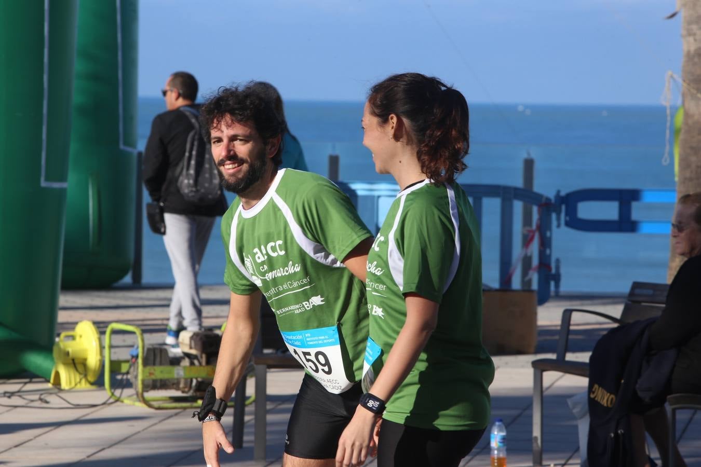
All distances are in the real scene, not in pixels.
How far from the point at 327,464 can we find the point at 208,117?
44.5 inches

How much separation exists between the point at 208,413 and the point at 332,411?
1.26 feet

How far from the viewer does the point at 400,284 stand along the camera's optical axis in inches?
232

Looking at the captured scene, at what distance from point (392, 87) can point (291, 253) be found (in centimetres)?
106

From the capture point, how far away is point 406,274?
577cm

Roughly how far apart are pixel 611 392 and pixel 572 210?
50.6 feet

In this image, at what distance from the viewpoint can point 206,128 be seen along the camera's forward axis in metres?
7.30

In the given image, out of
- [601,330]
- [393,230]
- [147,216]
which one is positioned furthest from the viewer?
[601,330]

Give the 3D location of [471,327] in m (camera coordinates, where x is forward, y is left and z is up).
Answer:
(6.02, -0.31, -0.24)

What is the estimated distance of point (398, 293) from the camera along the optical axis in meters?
5.97

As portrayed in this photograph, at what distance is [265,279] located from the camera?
7137 mm

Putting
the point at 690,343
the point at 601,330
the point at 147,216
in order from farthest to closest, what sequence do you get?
the point at 601,330, the point at 147,216, the point at 690,343

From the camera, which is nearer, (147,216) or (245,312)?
(245,312)

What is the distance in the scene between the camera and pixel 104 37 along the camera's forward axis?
28031 mm

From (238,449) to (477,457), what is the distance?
52.5 inches

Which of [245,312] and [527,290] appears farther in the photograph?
[527,290]

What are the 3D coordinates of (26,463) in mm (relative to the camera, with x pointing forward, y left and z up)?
(11516, 1592, -1131)

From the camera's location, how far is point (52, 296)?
16.9 metres

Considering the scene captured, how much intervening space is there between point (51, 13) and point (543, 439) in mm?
5500

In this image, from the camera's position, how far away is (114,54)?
92.8 ft

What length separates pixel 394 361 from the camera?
18.8 feet

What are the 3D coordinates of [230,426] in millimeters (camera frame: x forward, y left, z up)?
(13617, 695, -1120)
